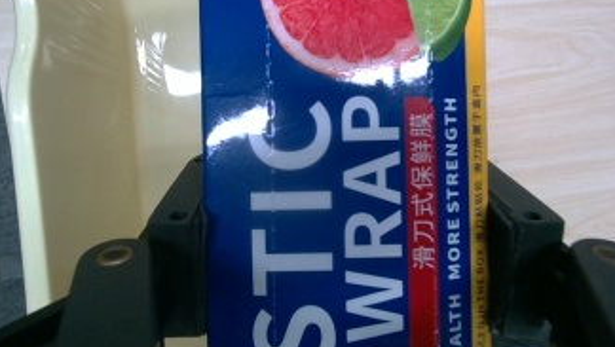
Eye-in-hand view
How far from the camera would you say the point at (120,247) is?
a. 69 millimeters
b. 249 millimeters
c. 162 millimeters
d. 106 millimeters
a
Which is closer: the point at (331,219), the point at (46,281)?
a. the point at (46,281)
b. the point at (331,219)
b
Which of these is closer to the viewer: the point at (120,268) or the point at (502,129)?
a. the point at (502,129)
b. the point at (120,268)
b
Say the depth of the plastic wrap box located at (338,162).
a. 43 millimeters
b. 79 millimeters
b
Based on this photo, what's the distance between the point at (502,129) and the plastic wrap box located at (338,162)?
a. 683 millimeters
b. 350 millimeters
b
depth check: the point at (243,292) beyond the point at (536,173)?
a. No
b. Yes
a
